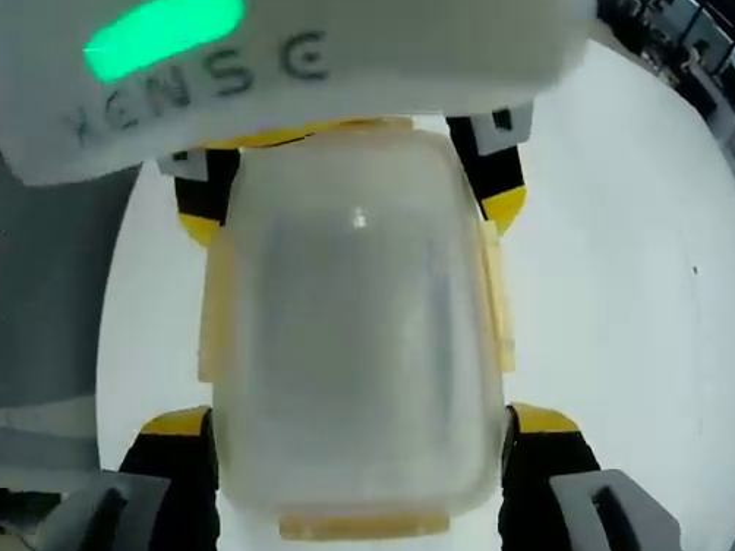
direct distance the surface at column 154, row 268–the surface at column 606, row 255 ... 35.0 cm
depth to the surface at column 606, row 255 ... 20.3 cm
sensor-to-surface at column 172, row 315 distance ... 17.3 cm
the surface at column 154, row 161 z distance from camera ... 20.9 cm
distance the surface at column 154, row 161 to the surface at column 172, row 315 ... 14.1 cm
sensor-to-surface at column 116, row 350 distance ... 16.1 cm
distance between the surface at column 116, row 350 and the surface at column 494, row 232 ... 24.0 cm
